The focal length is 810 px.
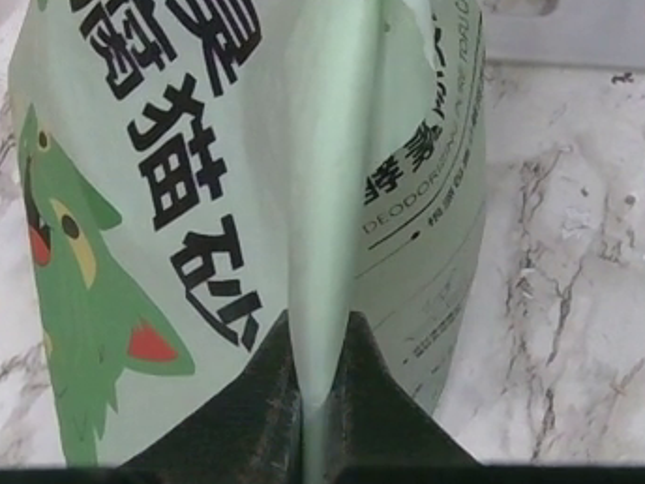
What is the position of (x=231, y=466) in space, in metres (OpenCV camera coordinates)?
(-0.009, 0.022, 0.080)

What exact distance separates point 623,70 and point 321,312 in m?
0.281

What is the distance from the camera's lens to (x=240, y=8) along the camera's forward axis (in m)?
0.136

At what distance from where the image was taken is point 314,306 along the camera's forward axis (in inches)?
4.35

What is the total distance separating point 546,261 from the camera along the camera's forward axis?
34.2 centimetres

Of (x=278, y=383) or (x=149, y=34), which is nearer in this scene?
(x=278, y=383)

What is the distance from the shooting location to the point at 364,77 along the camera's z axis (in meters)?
0.106

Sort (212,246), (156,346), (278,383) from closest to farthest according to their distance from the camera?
(278,383), (212,246), (156,346)

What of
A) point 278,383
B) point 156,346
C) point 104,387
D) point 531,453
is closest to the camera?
point 278,383

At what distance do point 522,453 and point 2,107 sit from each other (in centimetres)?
27.0

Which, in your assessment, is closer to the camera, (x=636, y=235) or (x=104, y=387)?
(x=104, y=387)

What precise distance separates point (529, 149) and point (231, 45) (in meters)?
0.231

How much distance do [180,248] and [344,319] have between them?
6.5cm

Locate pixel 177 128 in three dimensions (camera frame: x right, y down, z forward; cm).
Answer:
(-2.8, -2.2, 16.0)

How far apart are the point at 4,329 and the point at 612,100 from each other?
11.05 inches

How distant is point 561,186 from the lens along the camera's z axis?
344 millimetres

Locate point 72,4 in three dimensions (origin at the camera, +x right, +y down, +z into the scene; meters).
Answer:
(-0.055, -0.052, 0.179)

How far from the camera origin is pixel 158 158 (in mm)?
168

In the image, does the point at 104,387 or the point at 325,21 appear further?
the point at 104,387

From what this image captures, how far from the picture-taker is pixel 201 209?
0.160 meters

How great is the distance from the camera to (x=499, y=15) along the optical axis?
13.69 inches

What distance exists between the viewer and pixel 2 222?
0.360 m
